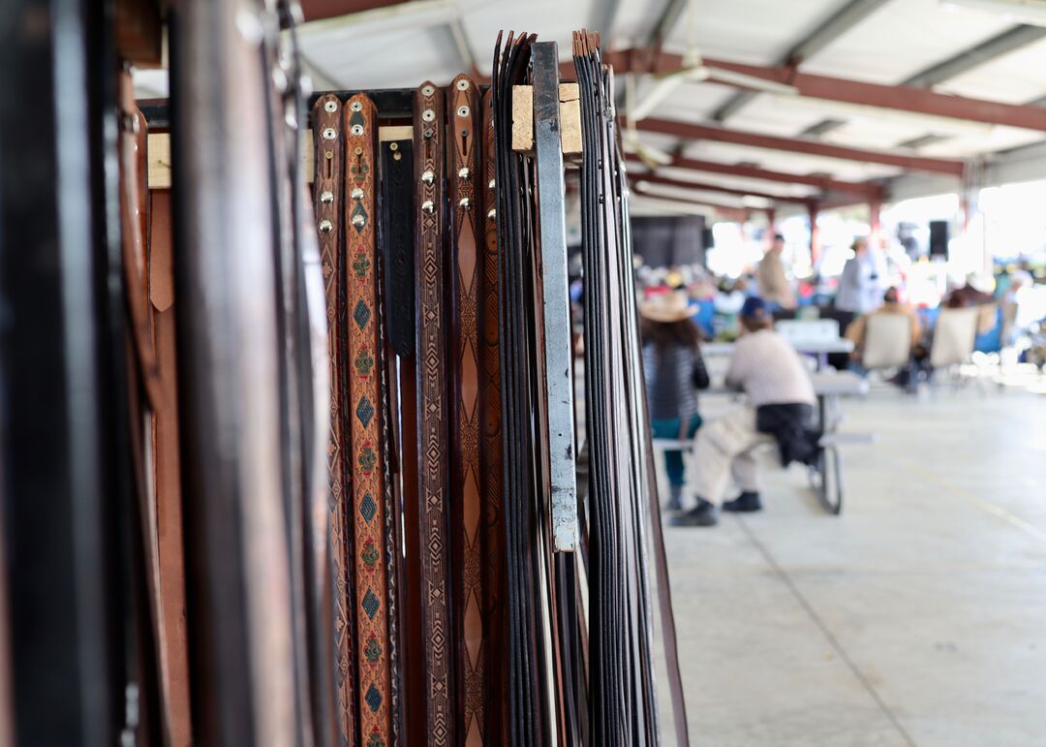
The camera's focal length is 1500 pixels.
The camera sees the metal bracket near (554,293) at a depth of 5.3 ft.
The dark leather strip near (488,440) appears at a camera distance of 5.8 ft.
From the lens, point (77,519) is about 3.2 ft away.
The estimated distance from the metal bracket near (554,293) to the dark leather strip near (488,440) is 0.8 ft.
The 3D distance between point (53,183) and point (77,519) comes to 0.7 ft.
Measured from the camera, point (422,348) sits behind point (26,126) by 2.6 ft.
